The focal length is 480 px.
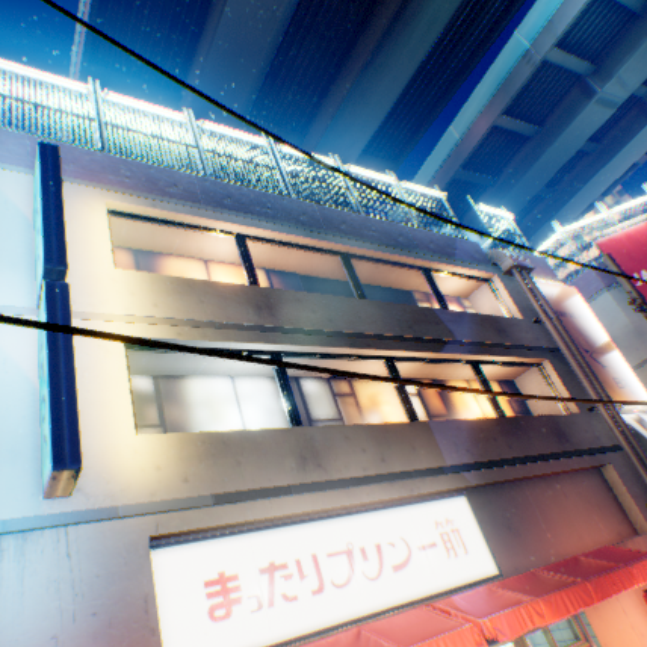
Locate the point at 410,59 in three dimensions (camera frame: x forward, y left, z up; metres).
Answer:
(23.37, -3.76, 11.70)

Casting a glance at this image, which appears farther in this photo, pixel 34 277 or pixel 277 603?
pixel 34 277

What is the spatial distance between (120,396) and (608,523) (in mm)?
10931

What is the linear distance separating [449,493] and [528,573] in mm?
1764

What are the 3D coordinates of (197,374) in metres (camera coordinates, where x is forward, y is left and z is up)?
(8.67, 2.34, -0.96)

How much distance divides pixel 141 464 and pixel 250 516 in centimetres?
165

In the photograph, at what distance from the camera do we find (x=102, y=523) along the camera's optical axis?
17.6 ft

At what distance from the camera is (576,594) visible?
24.5 feet

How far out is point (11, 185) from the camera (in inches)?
304

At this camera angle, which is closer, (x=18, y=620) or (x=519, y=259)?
(x=18, y=620)

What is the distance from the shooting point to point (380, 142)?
28.9m

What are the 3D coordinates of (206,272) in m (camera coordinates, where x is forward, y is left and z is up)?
(10.36, 2.56, 1.05)

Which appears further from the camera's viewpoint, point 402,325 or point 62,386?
point 402,325

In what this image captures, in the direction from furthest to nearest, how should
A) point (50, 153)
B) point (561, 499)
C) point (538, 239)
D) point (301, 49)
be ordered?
point (538, 239) > point (301, 49) > point (561, 499) > point (50, 153)

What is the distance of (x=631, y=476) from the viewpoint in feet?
40.4

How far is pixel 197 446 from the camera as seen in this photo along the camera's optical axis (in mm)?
6647

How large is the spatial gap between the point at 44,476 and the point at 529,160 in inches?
1236

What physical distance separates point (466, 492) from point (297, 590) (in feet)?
14.2

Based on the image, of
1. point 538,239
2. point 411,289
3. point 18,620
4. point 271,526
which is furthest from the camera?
point 538,239

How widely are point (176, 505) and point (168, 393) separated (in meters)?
2.54

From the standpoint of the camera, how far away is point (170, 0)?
19657 millimetres

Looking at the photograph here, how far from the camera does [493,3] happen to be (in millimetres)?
24634

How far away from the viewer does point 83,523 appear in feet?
17.3
